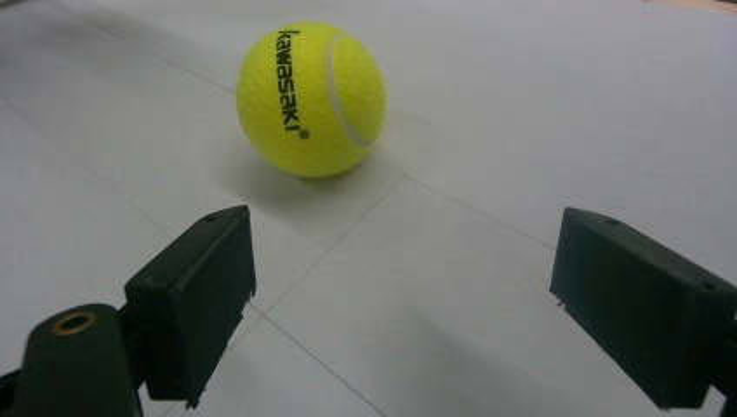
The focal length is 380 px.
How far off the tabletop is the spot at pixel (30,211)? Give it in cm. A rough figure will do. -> 0
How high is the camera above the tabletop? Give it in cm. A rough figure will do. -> 13
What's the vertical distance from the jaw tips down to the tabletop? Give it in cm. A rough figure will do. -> 4
